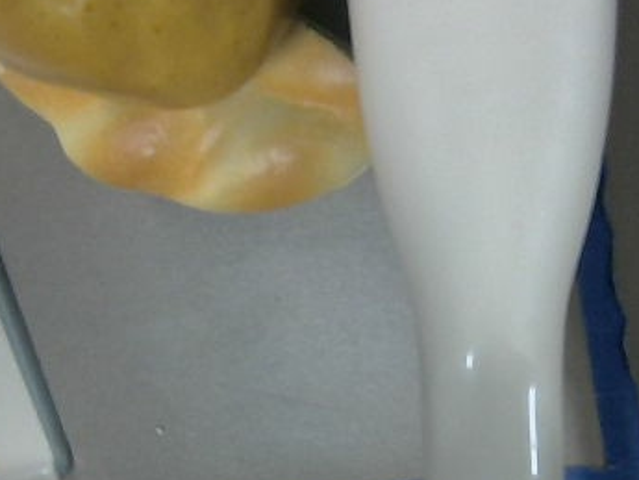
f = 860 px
(1) what depth is the surface at (x=73, y=278) at
(1) 13.0 centimetres
(2) 36.4 centimetres
(3) 21.8 centimetres
Solution: 3
(2) The surface at (x=584, y=50) or the surface at (x=371, y=321), farther from camera?
(1) the surface at (x=371, y=321)
(2) the surface at (x=584, y=50)
Solution: 1
(3) Could you estimate how far the surface at (x=230, y=26) is from the camera?
(1) 13.9 centimetres
(2) 26.0 centimetres
Solution: 1
(4) Relative to the camera, is the surface at (x=36, y=249) nearer than the surface at (x=428, y=101)?
(1) No
(2) Yes
Solution: 1
(5) How far into the scene is the surface at (x=4, y=369), counting from the camera?
(1) 41.9 centimetres
(2) 77.1 centimetres
(3) 141.9 centimetres
(4) 22.7 centimetres
Solution: 4
(6) Report the point-to-point distance between the surface at (x=371, y=321) and the surface at (x=428, y=101).
(1) 8.8 centimetres
(2) 4.6 centimetres
Solution: 1
(7) Q: distance between the surface at (x=584, y=50) and the surface at (x=230, y=26)?
(1) 5.5 centimetres
(2) 8.0 centimetres
Solution: 1
(8) Not the pixel distance, the real one: how far is the surface at (x=73, y=278) from the surface at (x=4, y=369)?
(1) 6.6 centimetres
(2) 3.2 centimetres
(3) 13.4 centimetres
Solution: 2
